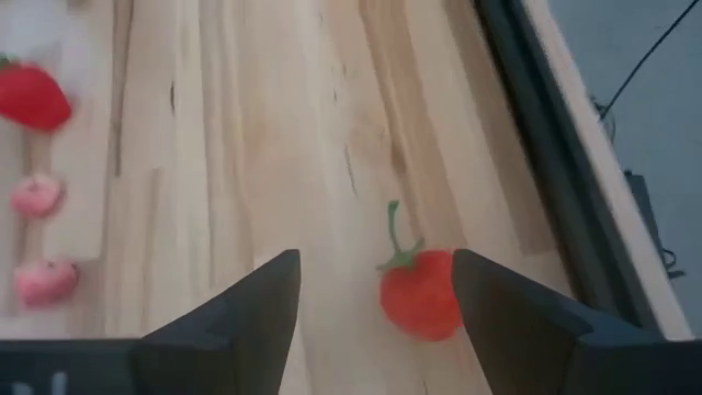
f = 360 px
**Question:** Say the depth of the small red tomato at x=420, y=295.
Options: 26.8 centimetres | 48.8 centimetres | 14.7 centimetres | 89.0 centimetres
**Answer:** 14.7 centimetres

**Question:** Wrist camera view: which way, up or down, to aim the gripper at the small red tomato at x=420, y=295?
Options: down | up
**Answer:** down

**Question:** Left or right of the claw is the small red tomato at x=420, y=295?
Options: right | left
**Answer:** right

